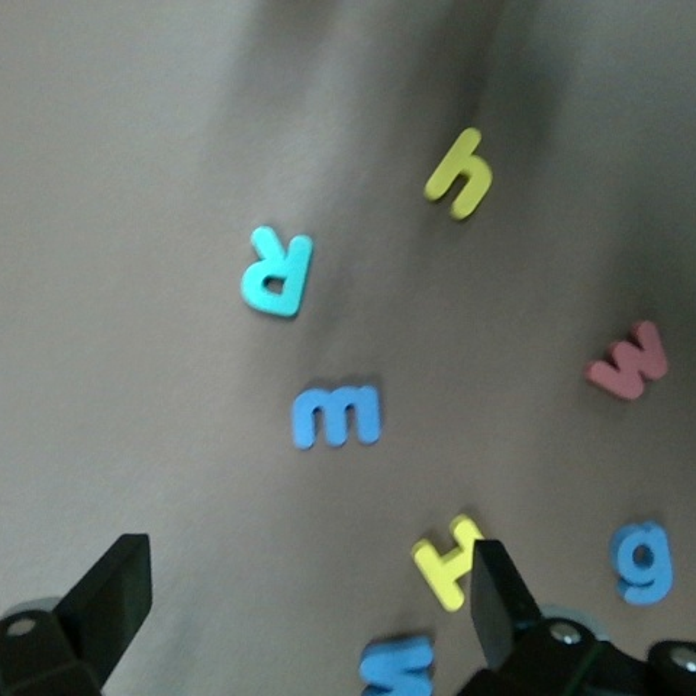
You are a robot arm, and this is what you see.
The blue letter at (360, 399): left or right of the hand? Right, that's it.
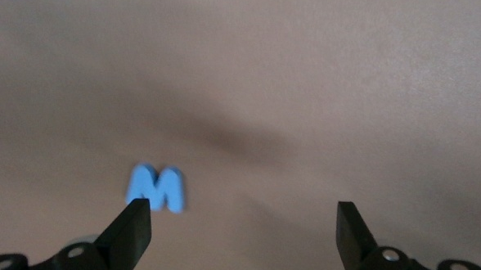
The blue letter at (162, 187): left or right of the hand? Left, that's it.
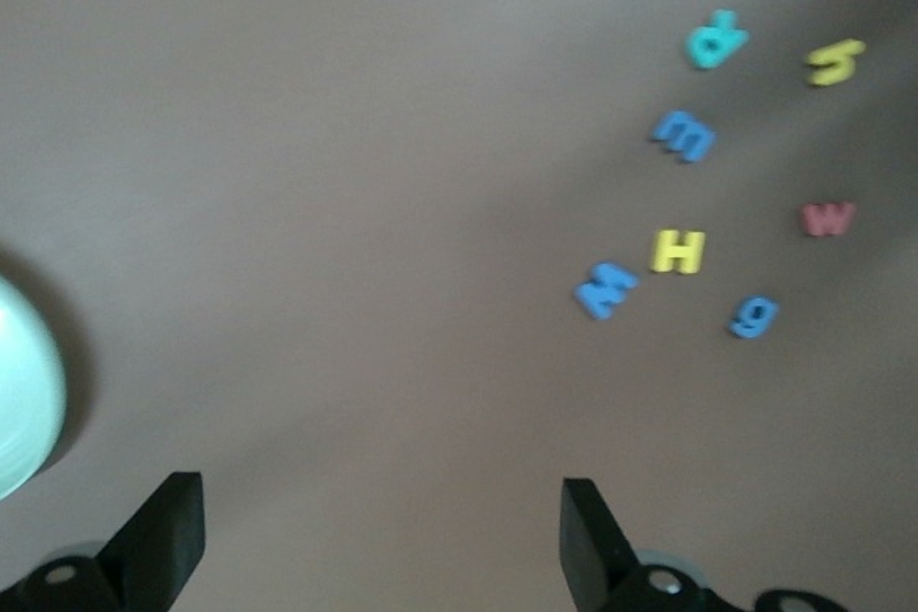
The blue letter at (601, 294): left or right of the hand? Right, that's it.
